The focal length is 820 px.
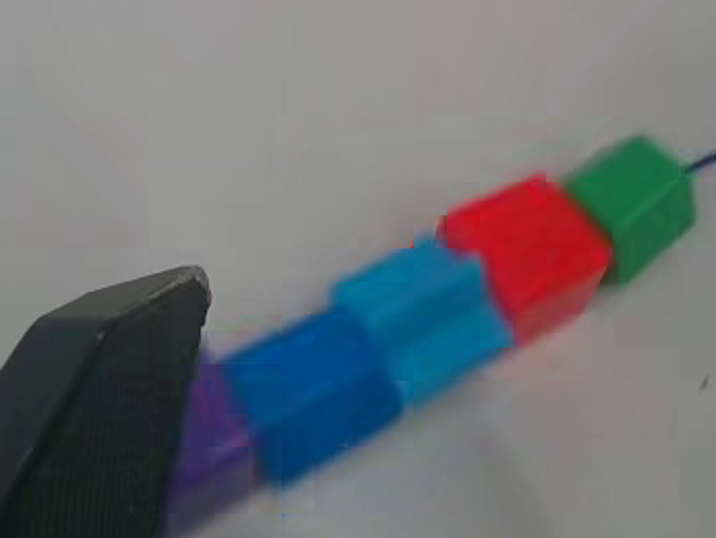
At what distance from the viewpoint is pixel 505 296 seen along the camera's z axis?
18.9 centimetres

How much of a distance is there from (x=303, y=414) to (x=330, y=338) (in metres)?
0.018

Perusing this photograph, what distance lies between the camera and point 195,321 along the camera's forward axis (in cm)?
9.8

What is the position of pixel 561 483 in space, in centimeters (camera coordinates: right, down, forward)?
(4.8, 5.0, 19.1)

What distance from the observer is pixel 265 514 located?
0.619 ft

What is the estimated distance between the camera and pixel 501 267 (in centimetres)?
19.0

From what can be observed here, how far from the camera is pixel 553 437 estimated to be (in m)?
0.196

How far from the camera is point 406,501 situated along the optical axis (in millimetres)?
190

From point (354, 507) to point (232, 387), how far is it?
0.040 m

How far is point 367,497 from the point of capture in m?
0.190

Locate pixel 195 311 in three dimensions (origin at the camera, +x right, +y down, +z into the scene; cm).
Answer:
(-1.9, 0.5, 9.9)

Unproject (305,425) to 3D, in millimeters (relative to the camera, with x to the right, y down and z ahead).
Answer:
(-11, 33, 180)

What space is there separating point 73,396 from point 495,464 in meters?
0.142

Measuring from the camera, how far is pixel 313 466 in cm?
19.0

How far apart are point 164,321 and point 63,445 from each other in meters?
0.024

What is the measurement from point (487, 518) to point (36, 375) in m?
0.138

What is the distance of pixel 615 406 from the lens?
0.654 feet
